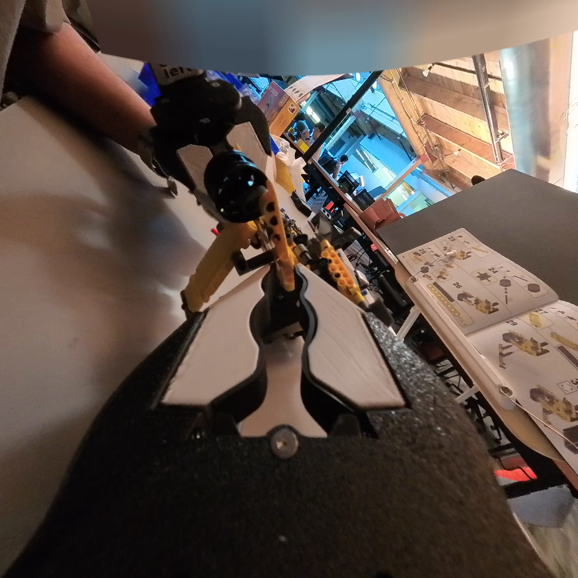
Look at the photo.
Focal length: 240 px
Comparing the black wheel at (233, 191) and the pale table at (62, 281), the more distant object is the pale table.
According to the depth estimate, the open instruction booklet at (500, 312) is 33.7 cm from the camera.
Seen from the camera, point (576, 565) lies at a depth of 250.6 cm.
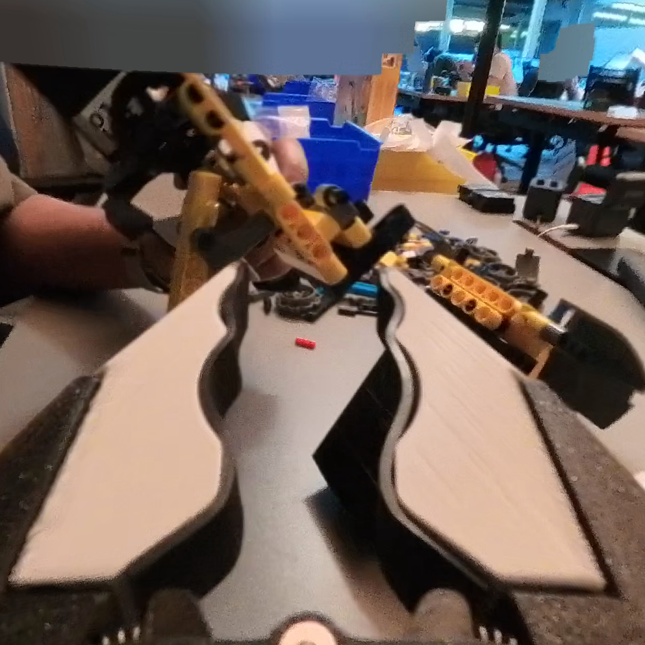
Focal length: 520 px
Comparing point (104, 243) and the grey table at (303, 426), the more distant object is point (104, 243).
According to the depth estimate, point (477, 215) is 78.8 cm from the camera.
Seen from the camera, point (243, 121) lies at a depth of 23.7 cm.
